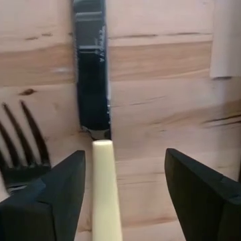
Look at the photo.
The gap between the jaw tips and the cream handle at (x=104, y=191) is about 0.8 in.
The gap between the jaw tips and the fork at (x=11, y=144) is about 2.2 in.
